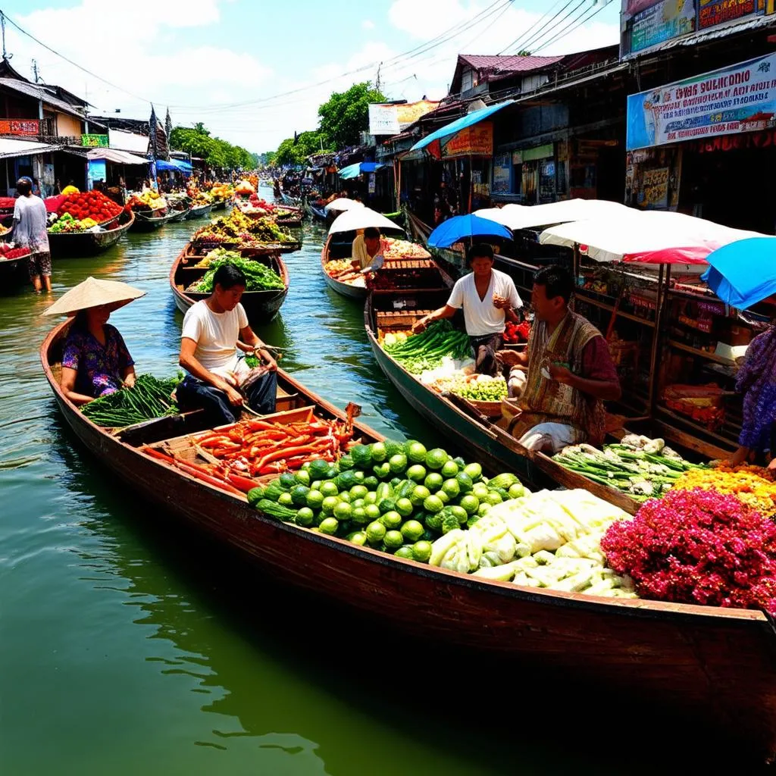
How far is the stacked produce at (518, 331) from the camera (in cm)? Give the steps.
Edge pixels: (504, 332), (529, 332)
True span ≈ 29.0 cm
Apparent span = 529 - 504 = 25 px
Focal length ≈ 720 px
Depth = focal length × true span / apparent span = 720 × 29.0 / 25 = 835.2 cm
